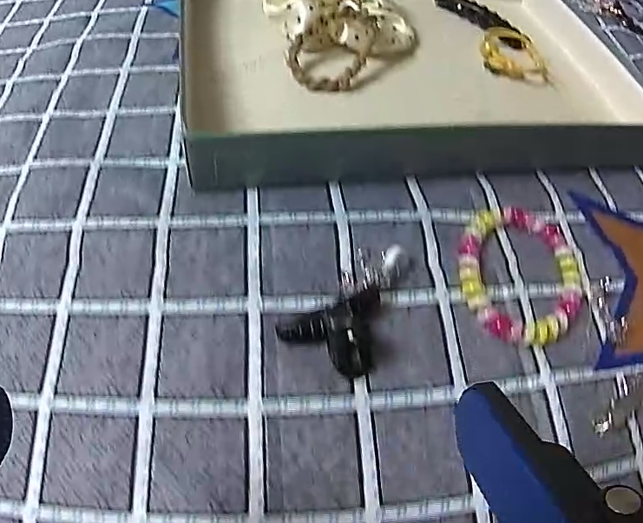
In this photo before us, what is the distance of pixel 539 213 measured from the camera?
260 millimetres

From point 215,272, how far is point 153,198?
53 millimetres

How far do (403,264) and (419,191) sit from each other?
4.7 centimetres

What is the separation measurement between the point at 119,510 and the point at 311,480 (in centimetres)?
6.7

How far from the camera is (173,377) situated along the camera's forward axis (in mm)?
192

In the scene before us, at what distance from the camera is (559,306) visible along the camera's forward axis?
222 mm

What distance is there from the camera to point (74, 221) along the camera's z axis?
0.228m

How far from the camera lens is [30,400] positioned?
0.177 metres

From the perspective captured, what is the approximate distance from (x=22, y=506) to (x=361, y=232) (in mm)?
179

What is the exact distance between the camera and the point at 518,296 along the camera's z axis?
0.747 feet

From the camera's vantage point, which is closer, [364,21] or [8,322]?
[8,322]

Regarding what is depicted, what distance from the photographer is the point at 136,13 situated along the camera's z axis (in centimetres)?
34.7

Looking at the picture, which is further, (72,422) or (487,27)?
(487,27)

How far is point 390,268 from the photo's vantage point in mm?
224

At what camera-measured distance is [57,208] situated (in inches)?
9.11

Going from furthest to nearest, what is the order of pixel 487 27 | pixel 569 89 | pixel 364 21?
1. pixel 487 27
2. pixel 569 89
3. pixel 364 21

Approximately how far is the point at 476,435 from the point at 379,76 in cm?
25.3

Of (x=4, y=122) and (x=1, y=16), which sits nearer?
(x=4, y=122)

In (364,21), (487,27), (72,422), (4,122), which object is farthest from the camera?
(487,27)

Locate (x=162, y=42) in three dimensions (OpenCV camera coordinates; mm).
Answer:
(-103, -147, 326)

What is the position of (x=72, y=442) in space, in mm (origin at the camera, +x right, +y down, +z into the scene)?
(-87, 67, 170)

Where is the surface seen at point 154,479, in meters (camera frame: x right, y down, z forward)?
(-0.055, 0.076, 0.168)

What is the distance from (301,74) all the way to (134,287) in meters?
0.158
